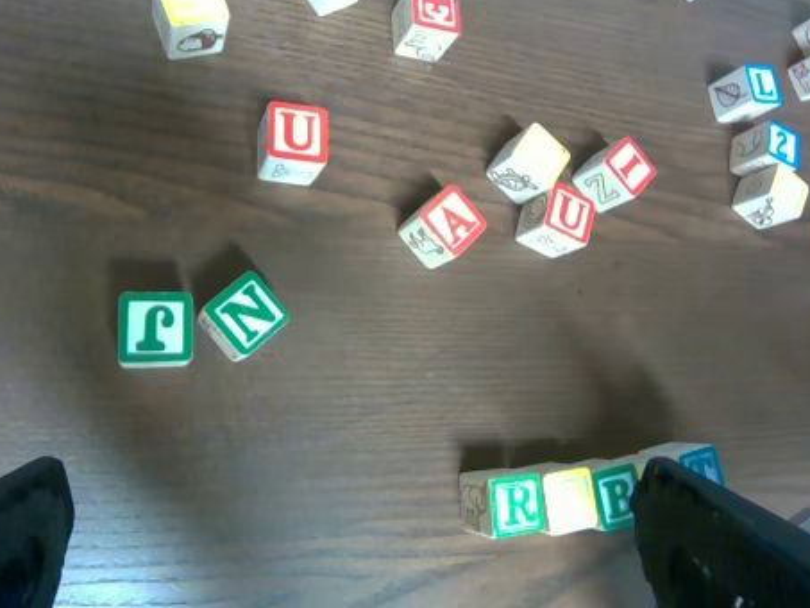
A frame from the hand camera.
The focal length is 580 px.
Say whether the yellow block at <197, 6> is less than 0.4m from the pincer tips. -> yes
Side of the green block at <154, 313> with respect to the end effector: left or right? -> left
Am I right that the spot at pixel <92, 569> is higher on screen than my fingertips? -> no
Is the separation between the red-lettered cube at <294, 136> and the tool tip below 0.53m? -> yes
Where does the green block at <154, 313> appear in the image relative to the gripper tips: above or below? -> above
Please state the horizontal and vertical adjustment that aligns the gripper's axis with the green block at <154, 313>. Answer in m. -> left: 0.08m, then down: 0.05m
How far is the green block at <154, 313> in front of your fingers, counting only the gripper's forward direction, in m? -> 0.15m
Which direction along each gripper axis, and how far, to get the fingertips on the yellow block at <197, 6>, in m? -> left: 0.07m, then up: 0.07m, then forward: 0.24m
